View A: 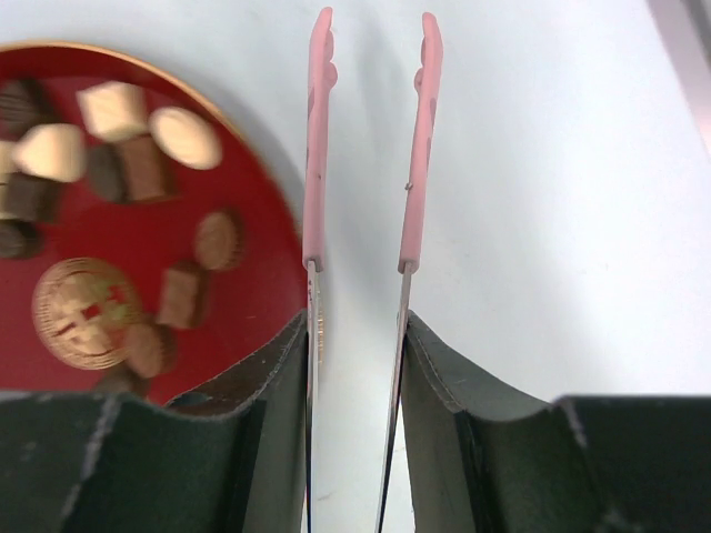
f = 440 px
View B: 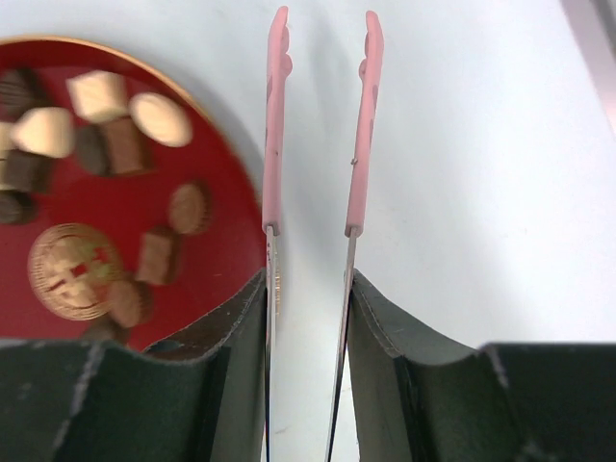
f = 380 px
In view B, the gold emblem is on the left.
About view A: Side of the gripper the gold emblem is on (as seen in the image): left
